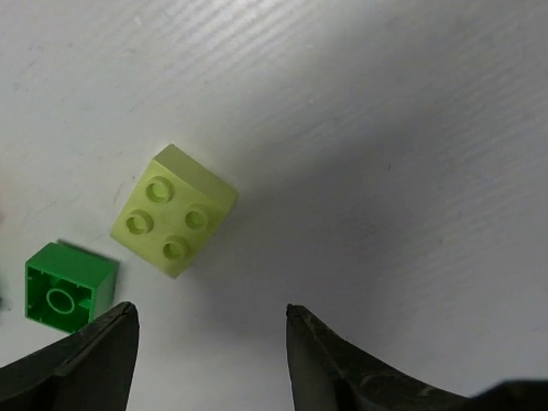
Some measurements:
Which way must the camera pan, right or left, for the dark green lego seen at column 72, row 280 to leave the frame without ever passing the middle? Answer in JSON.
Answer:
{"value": "right"}
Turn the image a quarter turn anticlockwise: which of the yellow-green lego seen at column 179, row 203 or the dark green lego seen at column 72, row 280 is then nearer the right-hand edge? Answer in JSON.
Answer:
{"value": "the dark green lego"}
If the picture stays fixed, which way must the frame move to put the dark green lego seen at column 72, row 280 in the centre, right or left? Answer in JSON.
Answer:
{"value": "left"}
